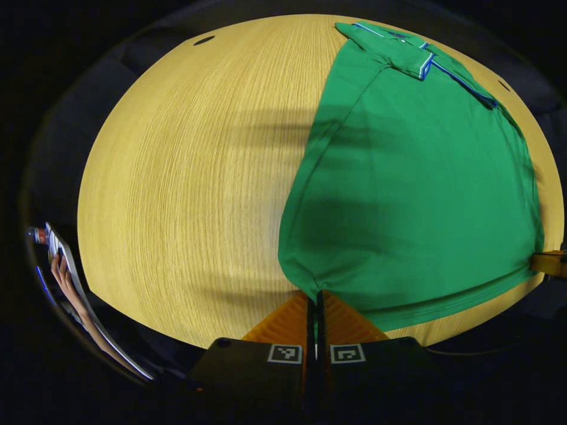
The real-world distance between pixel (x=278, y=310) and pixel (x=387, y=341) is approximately 7.7 cm.
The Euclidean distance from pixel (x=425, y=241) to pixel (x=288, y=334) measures 14.8 cm.
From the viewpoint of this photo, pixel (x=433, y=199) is 14.0 cm away.
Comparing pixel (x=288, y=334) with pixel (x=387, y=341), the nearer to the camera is pixel (x=387, y=341).
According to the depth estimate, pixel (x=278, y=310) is 11.7 cm from the camera.
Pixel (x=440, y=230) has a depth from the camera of 13.7 cm.
